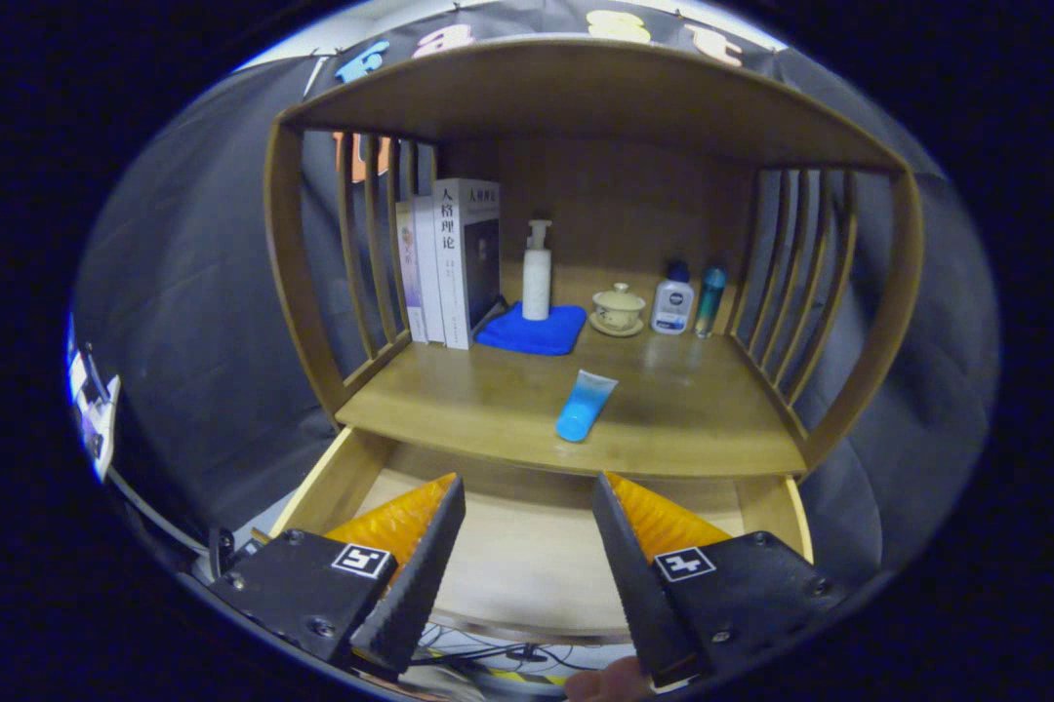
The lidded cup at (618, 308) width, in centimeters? approximately 7.2 centimeters
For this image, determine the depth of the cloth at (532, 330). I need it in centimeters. approximately 46.1 centimeters
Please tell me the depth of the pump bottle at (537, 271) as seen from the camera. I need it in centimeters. approximately 47.5 centimeters
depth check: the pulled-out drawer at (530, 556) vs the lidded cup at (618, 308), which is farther the lidded cup
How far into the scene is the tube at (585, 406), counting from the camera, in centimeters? approximately 28.8 centimeters
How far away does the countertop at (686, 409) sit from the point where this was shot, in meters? approximately 0.316 meters
